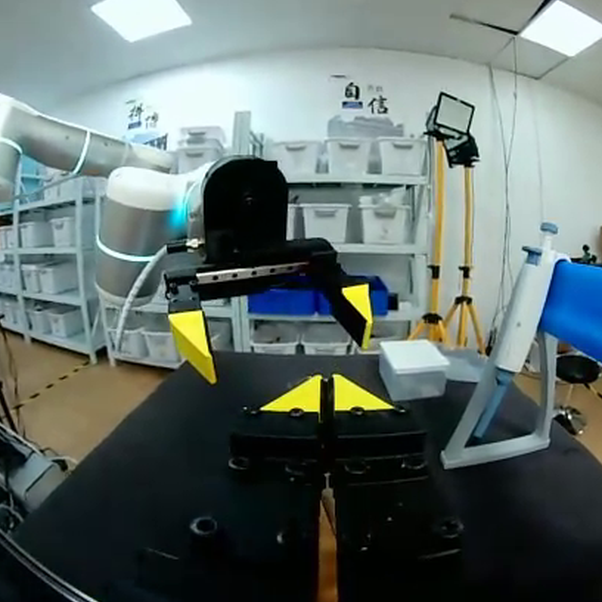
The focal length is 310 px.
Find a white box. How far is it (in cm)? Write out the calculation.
Location: (325, 220)
Edges: (304, 223), (346, 223)
Span in the image = 346 − 304 = 42 px
Actual span ≈ 24.5 cm
Depth = focal length × actual span ÷ span in the image = 310 × 24.5 ÷ 42 = 180.8 cm
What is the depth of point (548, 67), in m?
1.871
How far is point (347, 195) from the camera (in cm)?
220.7
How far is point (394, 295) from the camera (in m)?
1.982
